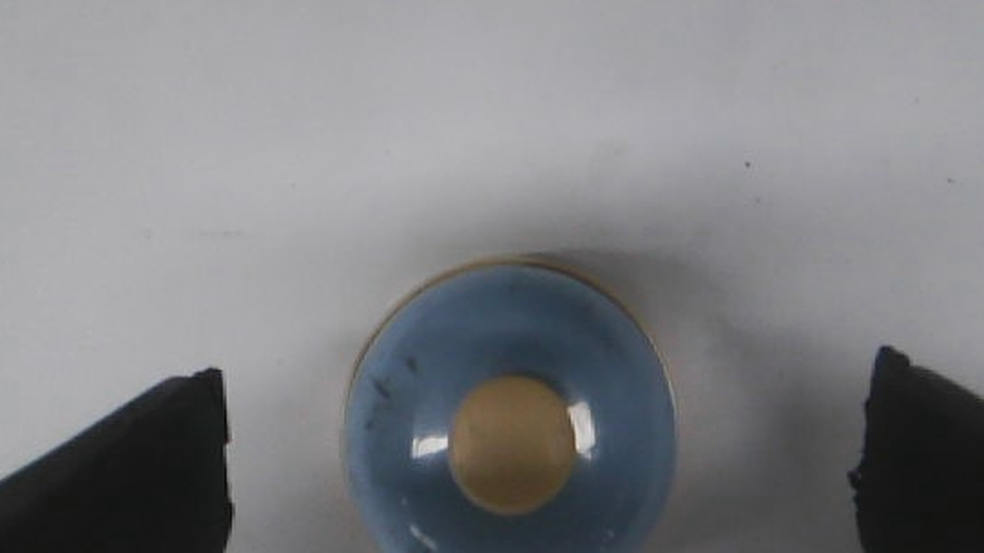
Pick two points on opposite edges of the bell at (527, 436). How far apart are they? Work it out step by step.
Actual size ≈ 5.6 cm
Endpoints: (345, 436), (675, 436)
Apparent size = 675 - 345 = 330 px
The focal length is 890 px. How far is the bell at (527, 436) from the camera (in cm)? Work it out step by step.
Distance = focal length * actual size / apparent size = 890 * 5.6 / 330 = 15.1 cm
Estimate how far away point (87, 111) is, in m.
0.187
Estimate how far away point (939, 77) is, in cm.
19.4
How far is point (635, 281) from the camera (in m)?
0.186
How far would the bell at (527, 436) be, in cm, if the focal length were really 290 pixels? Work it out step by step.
Distance = focal length * actual size / apparent size = 290 * 5.6 / 330 = 4.9 cm
